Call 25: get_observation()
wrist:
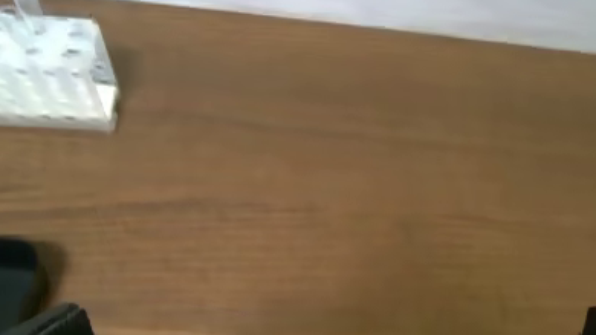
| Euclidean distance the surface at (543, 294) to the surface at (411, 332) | 13.4 cm |
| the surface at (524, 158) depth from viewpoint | 52.5 cm |
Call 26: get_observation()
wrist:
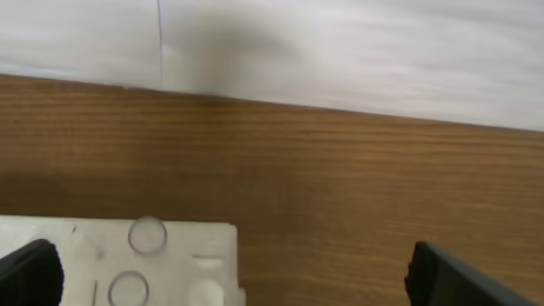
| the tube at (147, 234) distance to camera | 20.3 cm |
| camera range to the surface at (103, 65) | 31.7 cm |
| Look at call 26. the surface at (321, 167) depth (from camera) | 34.8 cm |
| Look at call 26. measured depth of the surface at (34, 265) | 8.2 cm |
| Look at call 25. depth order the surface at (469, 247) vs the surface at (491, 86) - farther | the surface at (491, 86) |
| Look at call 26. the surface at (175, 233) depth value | 20.7 cm |
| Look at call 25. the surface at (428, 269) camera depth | 44.2 cm |
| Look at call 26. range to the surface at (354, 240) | 32.4 cm |
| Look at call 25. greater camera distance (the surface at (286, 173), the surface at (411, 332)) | the surface at (286, 173) |
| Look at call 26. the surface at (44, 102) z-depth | 31.6 cm |
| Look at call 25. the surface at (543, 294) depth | 43.8 cm |
